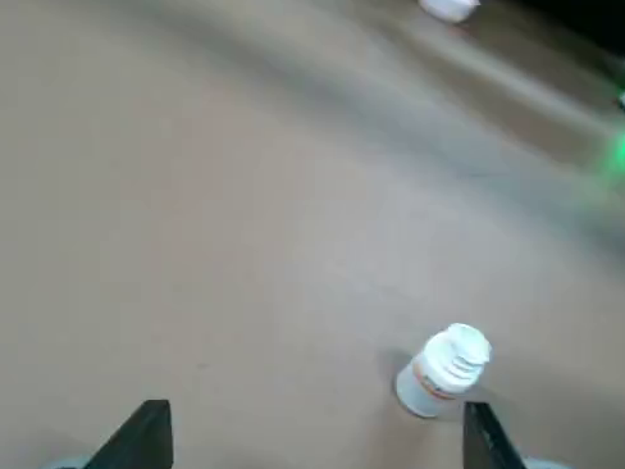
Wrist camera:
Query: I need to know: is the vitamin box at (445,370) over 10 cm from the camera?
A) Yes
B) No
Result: A
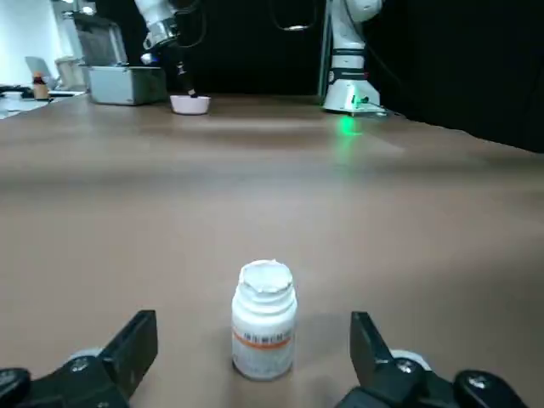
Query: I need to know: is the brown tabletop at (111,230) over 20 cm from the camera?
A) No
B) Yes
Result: B
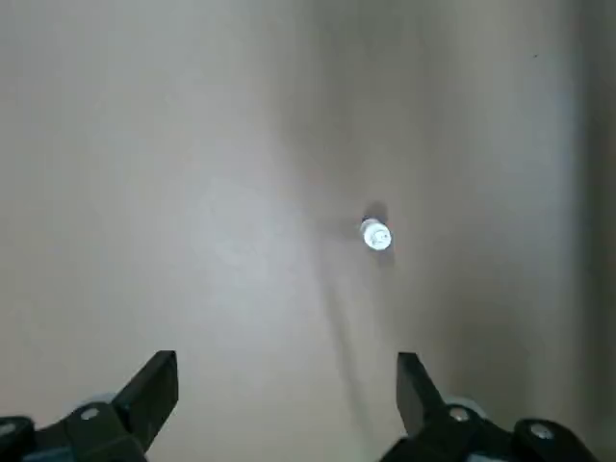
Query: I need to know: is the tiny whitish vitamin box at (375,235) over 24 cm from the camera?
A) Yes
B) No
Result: A
